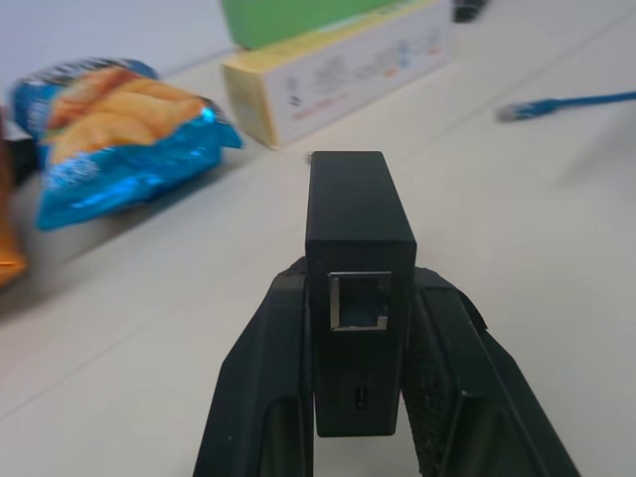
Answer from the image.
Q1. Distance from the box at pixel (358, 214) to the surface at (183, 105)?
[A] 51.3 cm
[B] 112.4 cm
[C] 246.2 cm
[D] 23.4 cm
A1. D

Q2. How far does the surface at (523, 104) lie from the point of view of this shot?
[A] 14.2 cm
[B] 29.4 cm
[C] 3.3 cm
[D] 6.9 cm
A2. B

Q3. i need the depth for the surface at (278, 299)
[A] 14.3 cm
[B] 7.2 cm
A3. B

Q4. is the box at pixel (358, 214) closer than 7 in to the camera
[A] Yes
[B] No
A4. A

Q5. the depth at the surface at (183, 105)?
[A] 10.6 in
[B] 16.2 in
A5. A

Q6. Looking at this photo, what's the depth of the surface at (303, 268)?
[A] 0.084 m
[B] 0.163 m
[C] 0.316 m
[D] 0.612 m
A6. A

